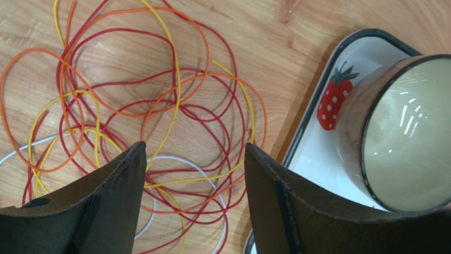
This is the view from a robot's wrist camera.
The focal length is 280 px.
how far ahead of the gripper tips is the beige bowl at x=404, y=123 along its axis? 8.8 centimetres
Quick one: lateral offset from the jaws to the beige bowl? 20.2 centimetres to the right
